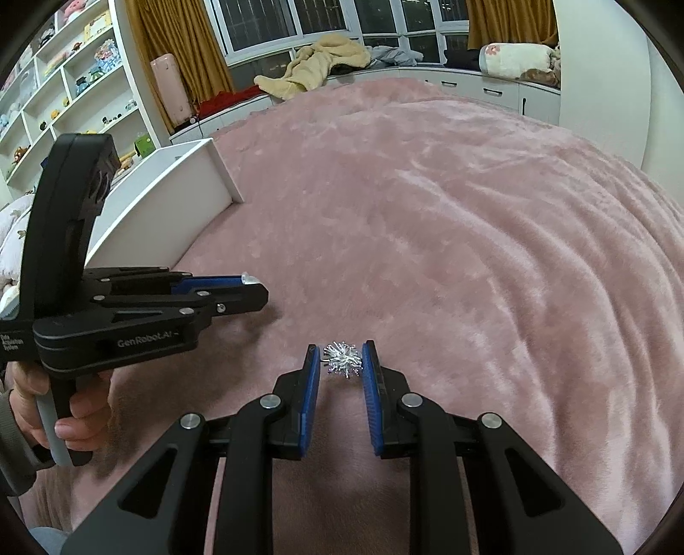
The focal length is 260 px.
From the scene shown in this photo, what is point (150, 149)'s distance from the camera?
950 mm

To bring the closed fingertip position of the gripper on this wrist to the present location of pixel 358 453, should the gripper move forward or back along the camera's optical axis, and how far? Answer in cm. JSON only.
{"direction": "back", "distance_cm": 2.4}

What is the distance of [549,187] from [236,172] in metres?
0.434

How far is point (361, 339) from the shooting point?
15.3 centimetres

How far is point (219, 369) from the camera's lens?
0.159 m

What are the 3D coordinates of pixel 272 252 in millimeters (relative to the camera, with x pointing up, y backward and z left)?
(28, -229, 63)

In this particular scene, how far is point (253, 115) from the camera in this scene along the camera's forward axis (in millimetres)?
901

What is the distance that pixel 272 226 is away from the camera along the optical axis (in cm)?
25.5

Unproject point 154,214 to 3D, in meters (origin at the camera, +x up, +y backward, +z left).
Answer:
(0.073, -0.216, 0.197)

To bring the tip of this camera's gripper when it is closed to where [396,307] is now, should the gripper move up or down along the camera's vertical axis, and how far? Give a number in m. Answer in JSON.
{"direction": "up", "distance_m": 0.022}

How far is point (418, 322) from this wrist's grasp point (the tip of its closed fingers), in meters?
0.051

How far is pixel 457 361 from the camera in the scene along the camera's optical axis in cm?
12.9

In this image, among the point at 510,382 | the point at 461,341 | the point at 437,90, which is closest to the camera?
the point at 510,382

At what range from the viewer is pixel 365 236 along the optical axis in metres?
0.215

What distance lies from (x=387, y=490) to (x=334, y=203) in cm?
24.5

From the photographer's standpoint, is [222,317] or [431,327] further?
[222,317]

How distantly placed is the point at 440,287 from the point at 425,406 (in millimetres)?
106

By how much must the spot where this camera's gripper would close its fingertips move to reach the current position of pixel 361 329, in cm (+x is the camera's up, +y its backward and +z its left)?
(0.9, -2.8, -1.1)

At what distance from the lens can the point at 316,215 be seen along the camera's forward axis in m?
0.250

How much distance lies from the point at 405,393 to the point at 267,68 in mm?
2489

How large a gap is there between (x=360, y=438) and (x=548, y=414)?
102 mm

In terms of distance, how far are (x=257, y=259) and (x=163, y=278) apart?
0.302 feet

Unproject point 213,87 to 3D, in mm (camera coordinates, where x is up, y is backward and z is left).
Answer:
(1434, -1334, 944)

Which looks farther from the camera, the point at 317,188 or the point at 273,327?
the point at 317,188

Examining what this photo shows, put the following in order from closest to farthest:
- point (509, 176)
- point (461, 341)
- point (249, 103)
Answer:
point (461, 341)
point (509, 176)
point (249, 103)

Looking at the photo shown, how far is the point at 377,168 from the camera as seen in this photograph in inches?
11.50

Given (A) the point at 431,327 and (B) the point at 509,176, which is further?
(B) the point at 509,176
